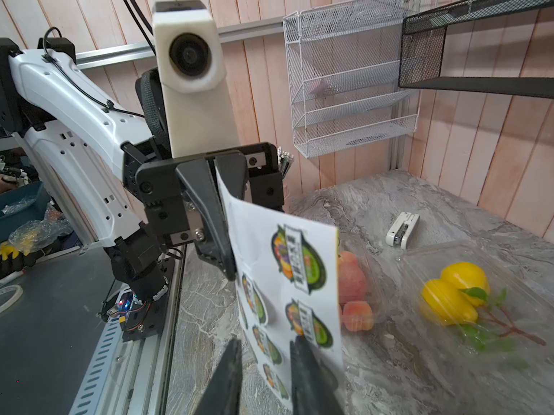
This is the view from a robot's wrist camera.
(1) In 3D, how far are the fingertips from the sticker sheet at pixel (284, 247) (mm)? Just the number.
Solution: 43
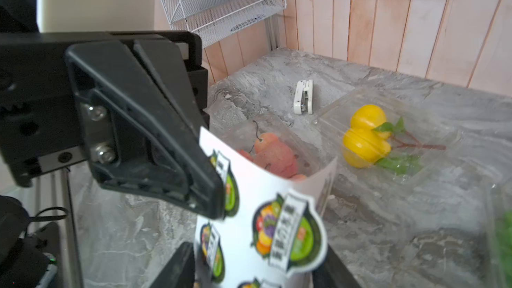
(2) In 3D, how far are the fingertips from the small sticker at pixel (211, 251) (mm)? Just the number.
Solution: 21
